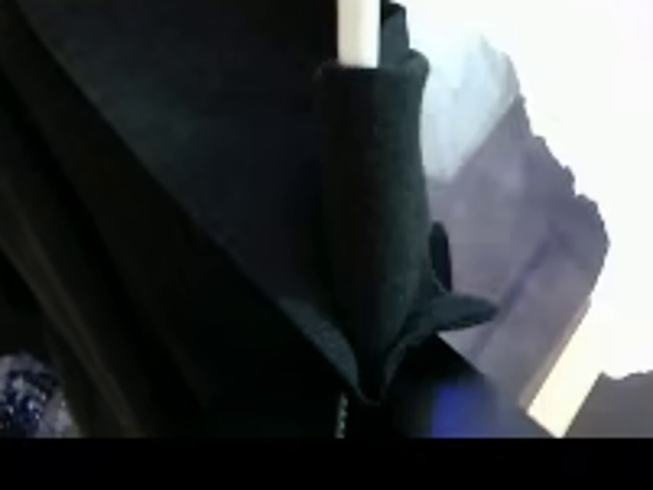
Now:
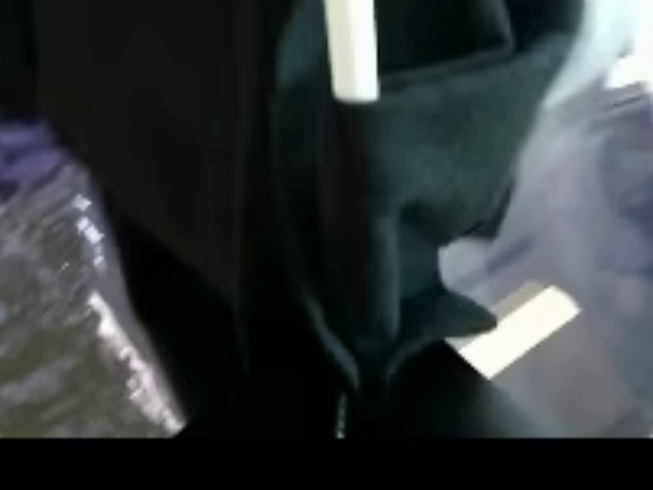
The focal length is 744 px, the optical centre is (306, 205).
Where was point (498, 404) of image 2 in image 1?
on the gripper
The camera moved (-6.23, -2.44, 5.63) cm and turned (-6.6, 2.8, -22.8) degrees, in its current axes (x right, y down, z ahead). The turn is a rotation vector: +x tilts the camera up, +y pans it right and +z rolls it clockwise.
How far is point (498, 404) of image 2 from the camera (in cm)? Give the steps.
In image 1: it moves with the camera, so can't triangulate
Depth by eye ≈ 11.2 cm
